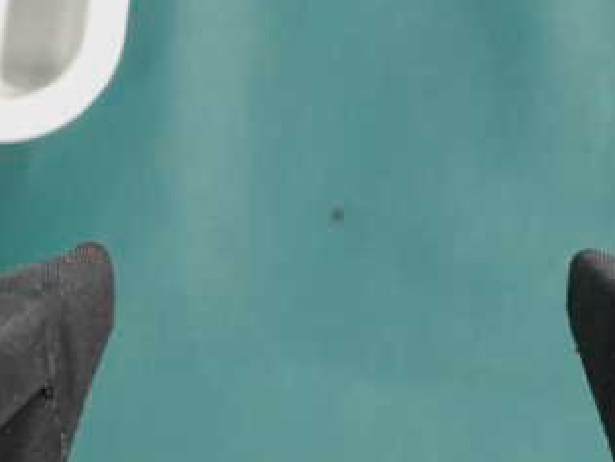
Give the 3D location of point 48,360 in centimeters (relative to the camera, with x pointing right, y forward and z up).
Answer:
(-2.9, 14.0, -1.4)

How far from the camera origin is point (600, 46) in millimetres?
379

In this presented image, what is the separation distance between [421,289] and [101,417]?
10.0 cm

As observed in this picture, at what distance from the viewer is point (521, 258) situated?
371 millimetres

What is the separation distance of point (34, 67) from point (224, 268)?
0.08 meters

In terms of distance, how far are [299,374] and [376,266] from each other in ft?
0.13

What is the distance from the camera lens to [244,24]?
14.86 inches

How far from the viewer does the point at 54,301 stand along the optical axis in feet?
0.46

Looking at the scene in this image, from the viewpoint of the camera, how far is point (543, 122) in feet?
1.23

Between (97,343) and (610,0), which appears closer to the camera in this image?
(97,343)

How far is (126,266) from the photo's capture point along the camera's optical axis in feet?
1.21

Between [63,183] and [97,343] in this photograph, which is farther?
[63,183]

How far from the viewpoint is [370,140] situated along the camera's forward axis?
0.37 m

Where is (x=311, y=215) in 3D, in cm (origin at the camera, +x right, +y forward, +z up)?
(0.1, 37.1, 0.5)

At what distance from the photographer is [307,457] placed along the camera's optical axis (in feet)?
1.19

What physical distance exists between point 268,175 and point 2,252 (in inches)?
3.18

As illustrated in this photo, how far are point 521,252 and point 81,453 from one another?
14.1 centimetres

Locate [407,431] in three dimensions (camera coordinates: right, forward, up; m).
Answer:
(0.029, 0.364, -0.058)

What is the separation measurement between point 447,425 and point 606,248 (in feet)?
0.23

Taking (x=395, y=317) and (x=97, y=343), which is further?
(x=395, y=317)

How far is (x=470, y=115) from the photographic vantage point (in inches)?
14.79
